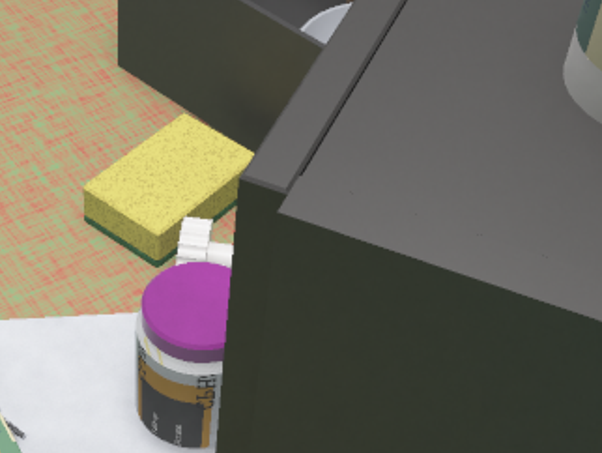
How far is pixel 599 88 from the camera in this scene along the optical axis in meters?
0.379

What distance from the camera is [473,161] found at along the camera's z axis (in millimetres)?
367

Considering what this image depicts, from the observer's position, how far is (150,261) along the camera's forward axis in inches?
35.11

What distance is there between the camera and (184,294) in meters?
0.747

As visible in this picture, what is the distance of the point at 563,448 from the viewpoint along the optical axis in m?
0.362

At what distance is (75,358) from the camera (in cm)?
82.7

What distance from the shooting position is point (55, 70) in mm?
1035

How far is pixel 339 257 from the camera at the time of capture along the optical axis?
1.139 feet
